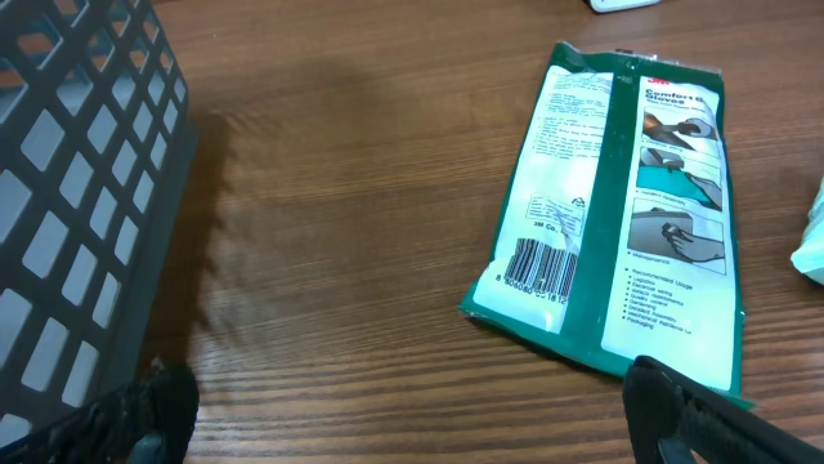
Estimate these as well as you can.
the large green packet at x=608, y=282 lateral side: Right
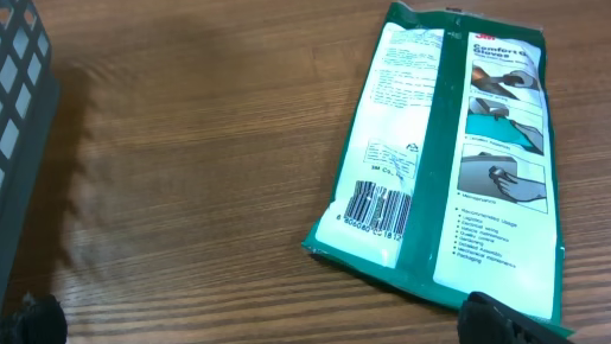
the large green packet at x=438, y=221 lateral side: Right
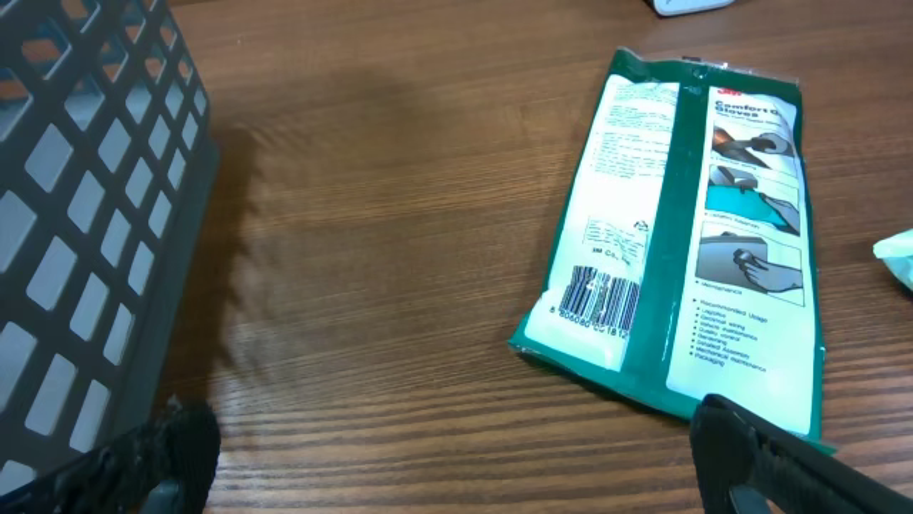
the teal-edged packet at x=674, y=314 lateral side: Right
